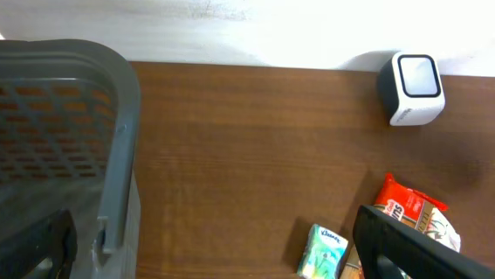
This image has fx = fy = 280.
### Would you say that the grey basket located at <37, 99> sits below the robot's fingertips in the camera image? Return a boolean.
False

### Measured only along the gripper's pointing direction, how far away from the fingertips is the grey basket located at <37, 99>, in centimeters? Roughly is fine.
19

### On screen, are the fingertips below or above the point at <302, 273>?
Above

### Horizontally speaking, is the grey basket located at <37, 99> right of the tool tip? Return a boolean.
False

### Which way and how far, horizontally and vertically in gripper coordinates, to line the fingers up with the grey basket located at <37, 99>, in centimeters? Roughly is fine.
18 left, 3 down

